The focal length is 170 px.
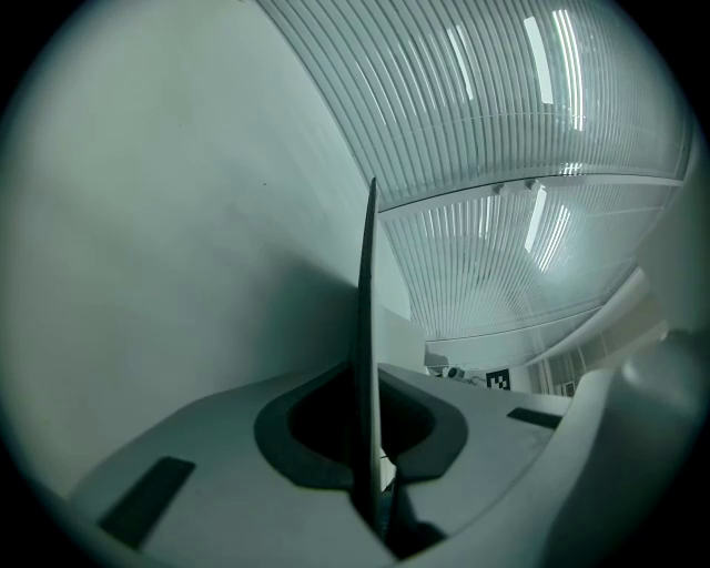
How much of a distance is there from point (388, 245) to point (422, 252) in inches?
6.16

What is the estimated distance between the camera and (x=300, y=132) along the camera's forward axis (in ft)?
0.522

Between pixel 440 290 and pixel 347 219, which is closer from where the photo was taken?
pixel 347 219

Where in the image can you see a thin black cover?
(366,334)

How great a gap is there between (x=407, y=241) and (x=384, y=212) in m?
0.153

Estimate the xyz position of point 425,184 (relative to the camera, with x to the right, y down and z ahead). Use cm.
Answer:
(18.1, -25.5, 37.8)

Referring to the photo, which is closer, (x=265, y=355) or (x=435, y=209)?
(x=265, y=355)

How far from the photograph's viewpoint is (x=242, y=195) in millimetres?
95

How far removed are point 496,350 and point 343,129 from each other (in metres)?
2.305

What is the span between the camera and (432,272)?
645 mm

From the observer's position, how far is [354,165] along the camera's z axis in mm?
318

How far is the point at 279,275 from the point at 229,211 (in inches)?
2.22

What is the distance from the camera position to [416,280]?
2.273 feet

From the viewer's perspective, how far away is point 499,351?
152.5cm

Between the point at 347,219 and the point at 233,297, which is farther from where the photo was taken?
the point at 347,219

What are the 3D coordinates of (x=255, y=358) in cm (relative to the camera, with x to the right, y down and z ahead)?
(-6.3, 4.8, 9.1)

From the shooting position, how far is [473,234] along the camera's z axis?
47.3 cm

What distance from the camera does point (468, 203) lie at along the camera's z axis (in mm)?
396
